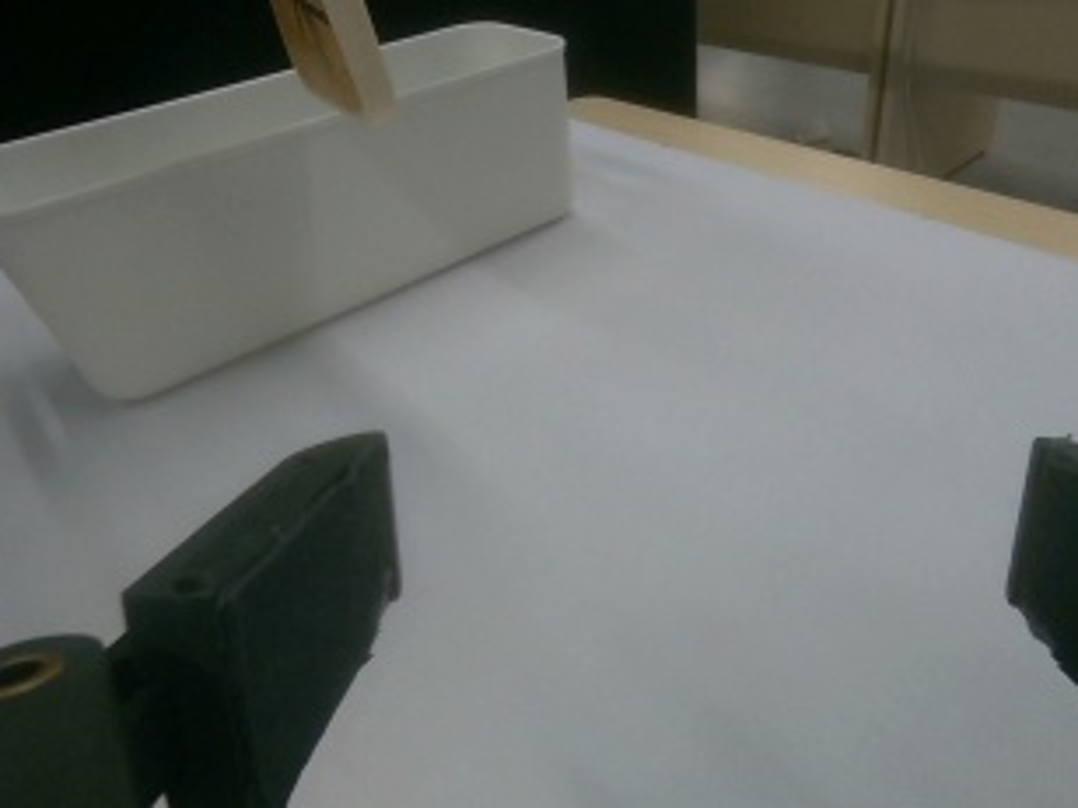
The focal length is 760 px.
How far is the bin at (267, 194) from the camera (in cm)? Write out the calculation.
True size ≈ 26.4 cm
Edge pixels: (19, 287), (566, 44)
Size in the image = √((566 − 19)² + (287 − 44)²) = 599 px
Distance = focal length × true size ÷ size in the image = 760 × 26.4 ÷ 599 = 33.5 cm
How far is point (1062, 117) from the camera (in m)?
2.219
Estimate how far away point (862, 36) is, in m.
1.623
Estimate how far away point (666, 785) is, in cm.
19.0
